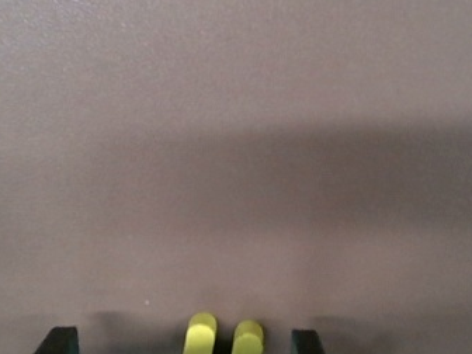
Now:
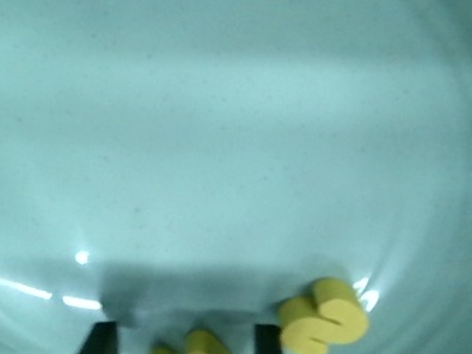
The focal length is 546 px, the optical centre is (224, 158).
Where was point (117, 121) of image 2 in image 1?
out of view
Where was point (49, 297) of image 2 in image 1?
out of view
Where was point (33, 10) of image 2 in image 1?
out of view
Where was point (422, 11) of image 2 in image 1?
out of view
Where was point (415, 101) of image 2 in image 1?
out of view
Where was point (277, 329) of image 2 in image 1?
on the gripper
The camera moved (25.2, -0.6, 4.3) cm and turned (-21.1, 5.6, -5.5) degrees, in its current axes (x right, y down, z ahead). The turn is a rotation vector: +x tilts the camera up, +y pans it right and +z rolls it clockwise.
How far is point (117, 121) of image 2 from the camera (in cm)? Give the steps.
Match in image 1: out of view, so can't triangulate
Estimated depth ≈ 12.5 cm
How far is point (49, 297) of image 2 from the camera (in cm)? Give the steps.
Match in image 1: out of view, so can't triangulate
Estimated depth ≈ 15.2 cm
